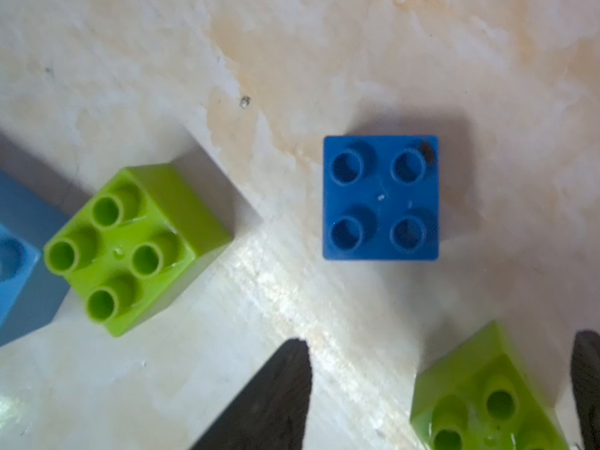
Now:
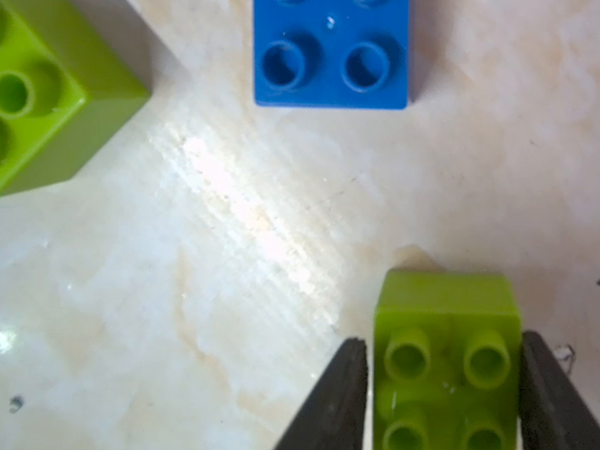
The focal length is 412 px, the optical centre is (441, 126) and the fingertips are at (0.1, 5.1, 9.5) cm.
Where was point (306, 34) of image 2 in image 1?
[363, 207]
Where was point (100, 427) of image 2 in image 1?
out of view
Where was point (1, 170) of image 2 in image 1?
[129, 314]
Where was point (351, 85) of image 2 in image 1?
[398, 246]
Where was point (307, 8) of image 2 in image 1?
[364, 188]
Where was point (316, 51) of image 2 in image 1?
[372, 222]
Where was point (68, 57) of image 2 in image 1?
[183, 226]
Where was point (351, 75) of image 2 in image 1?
[398, 239]
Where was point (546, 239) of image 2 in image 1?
[552, 350]
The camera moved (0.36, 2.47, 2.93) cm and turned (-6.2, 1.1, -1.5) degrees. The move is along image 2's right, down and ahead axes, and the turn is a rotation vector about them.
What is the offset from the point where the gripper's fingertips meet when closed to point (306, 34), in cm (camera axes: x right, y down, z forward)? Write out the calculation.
Same point in image 1: (363, 207)
Lens distortion: small, but non-square pixels can throw off triangulation
Depth ≈ 8.4 cm
Right of the camera ≈ -2.8 cm
Down from the camera ≈ -1.7 cm
Offset = (right, down, depth) - fingertips = (-2.8, -1.7, 8.4) - (0.1, 5.1, 9.5) = (-2.9, -6.8, -1.1) cm
Would closing now pinch that exact spot? no
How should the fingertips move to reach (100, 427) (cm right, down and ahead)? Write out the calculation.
Same point in image 1: out of view, so can't triangulate
Depth ≈ 11.0 cm
Right of the camera ≈ -9.1 cm
Down from the camera ≈ 7.5 cm
Offset = (right, down, depth) - fingertips = (-9.1, 7.5, 11.0) - (0.1, 5.1, 9.5) = (-9.2, 2.4, 1.5) cm
Would closing now pinch that exact spot? no
